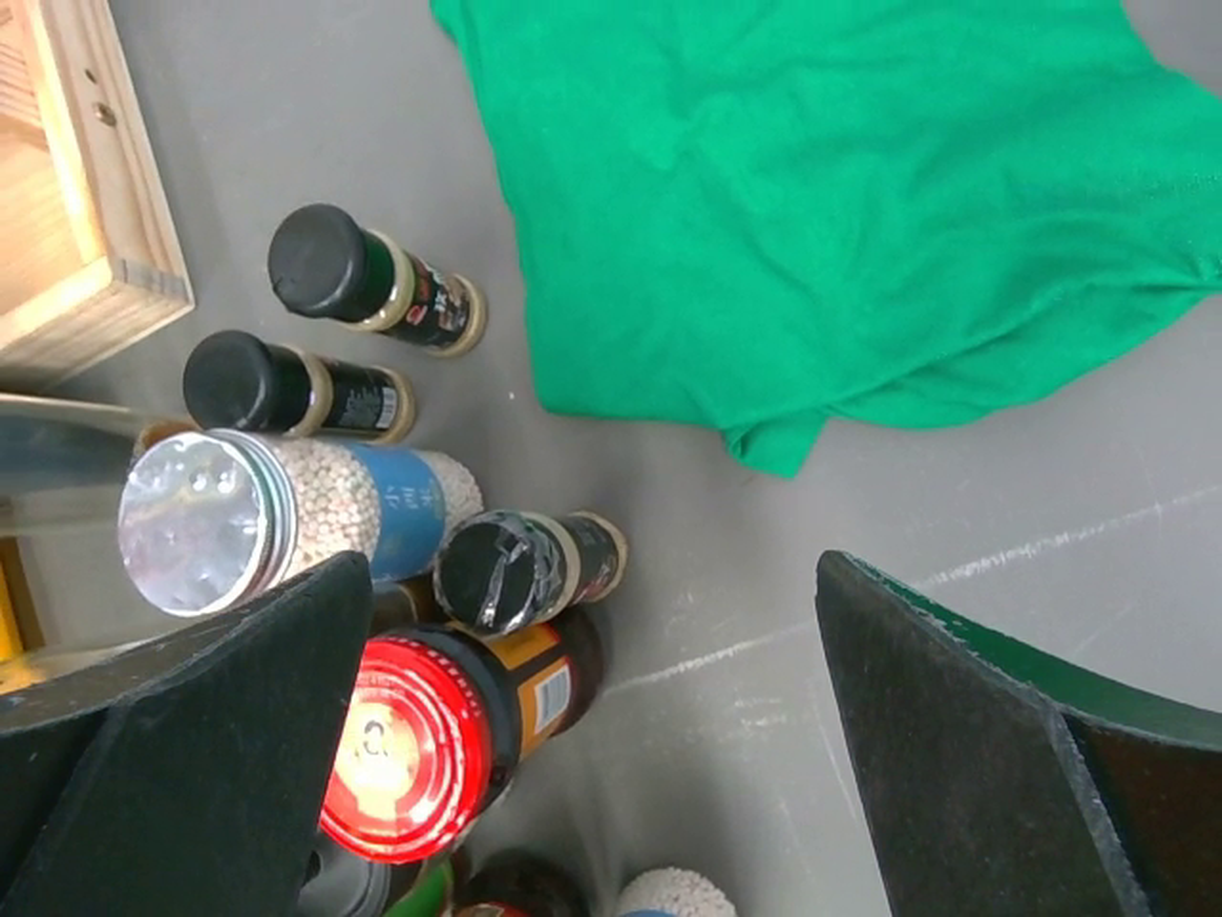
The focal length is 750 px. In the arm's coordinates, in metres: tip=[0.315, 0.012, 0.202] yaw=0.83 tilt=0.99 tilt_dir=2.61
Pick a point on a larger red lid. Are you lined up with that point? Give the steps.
Larger red lid: pixel (413, 759)
Going straight down, the gripper lands at: (725, 544)
Offset right in the picture ≈ -0.072 m
Offset up in the picture ≈ -0.060 m
Picture right, in the arm's axes = (cos(yaw), sin(yaw)) = (cos(0.83), sin(0.83)) = (0.675, 0.738)
Picture up, in the arm's axes = (-sin(yaw), cos(yaw)) = (-0.738, 0.675)
Move = offset right × picture right + offset up × picture up = -0.072 × (0.675, 0.738) + (-0.060) × (-0.738, 0.675) = (-0.004, -0.094) m
New position = tip + move = (0.315, 0.012) + (-0.004, -0.094) = (0.311, -0.082) m
Distance to move = √((-0.004)² + (-0.094)²) = 0.094 m
Lined up (within 0.02 m)? 0.094 ≥ 0.02, so no
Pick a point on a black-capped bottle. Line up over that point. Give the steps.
Black-capped bottle: pixel (333, 268)
Going straight down, the gripper lands at: (725, 544)
Offset right in the picture ≈ -0.122 m
Offset up in the picture ≈ 0.098 m
Picture right, in the arm's axes = (cos(yaw), sin(yaw)) = (cos(0.83), sin(0.83)) = (0.675, 0.738)
Picture up, in the arm's axes = (-sin(yaw), cos(yaw)) = (-0.738, 0.675)
Move = offset right × picture right + offset up × picture up = -0.122 × (0.675, 0.738) + 0.098 × (-0.738, 0.675) = (-0.155, -0.024) m
New position = tip + move = (0.315, 0.012) + (-0.155, -0.024) = (0.160, -0.012) m
Distance to move = √((-0.155)² + (-0.024)²) = 0.157 m
Lined up before moving (within 0.02 m)? 0.157 ≥ 0.02, so no
